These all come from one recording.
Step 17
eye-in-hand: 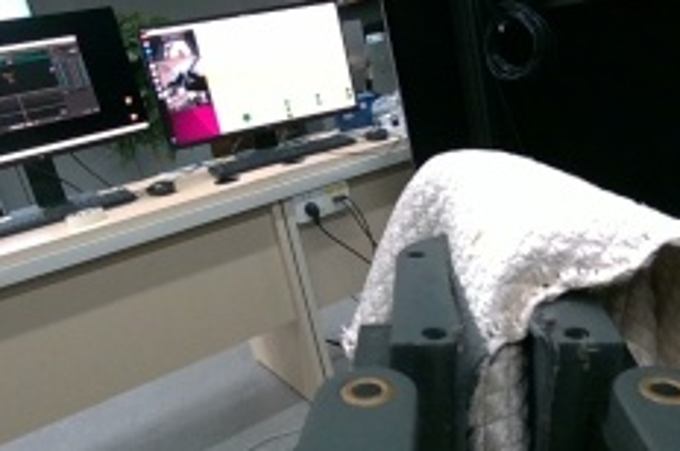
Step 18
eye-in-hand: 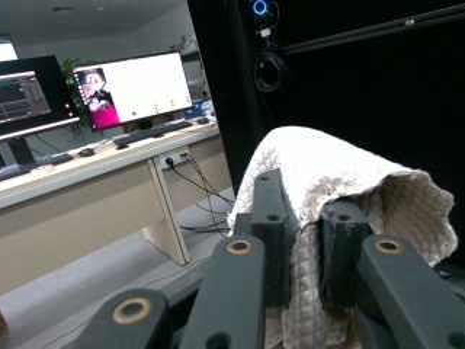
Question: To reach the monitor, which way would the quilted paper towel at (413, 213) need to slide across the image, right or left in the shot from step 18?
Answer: left

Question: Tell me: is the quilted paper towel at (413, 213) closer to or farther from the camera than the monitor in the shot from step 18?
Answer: closer

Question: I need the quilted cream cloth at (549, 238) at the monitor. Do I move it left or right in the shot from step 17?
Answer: left

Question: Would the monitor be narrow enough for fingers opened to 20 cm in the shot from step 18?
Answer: no

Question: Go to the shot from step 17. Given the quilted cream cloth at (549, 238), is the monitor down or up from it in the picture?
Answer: up

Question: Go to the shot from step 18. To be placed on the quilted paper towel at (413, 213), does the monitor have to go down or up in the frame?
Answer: down

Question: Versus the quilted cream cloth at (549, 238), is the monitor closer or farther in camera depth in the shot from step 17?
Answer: farther

